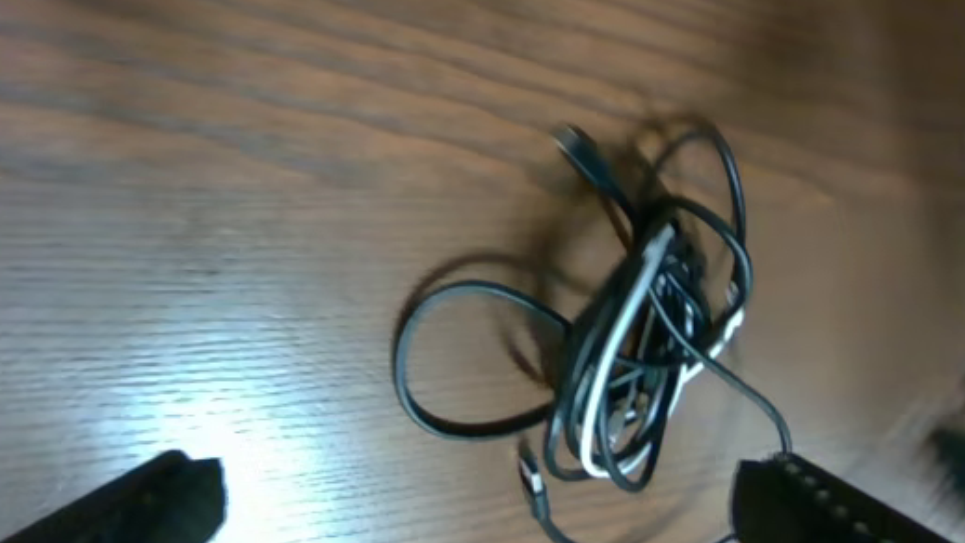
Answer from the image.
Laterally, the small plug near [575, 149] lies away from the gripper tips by 3.8 cm right.
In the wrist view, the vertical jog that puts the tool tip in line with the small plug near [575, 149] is 1.0 cm up.
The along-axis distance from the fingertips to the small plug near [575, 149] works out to 16.9 cm.
